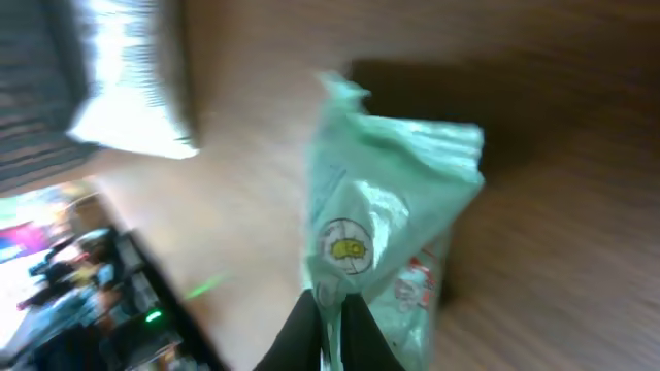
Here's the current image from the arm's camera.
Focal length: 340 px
Q: Camera distance of the spot at pixel 287,65 in m? Answer in JSON.
A: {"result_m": 0.148}
Q: How far away from the viewer does the spot at pixel 599,166 sit in m? Answer in JSON.
A: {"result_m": 0.077}
Q: Give me the depth of the spot at pixel 370,73. Give it in m. Answer in JSON.
A: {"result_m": 0.117}
Q: Taking depth into account, what's the distance between the spot at pixel 557,154 and the spot at pixel 515,348 in m? Answer in JSON.
A: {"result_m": 0.067}
Q: Compared with the spot at pixel 515,348, is the spot at pixel 557,154 closer to the camera? Answer in JSON.
A: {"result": true}
Q: Checking: how far is the spot at pixel 145,115 from my camera right now in m? Answer in JSON.
A: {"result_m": 0.214}
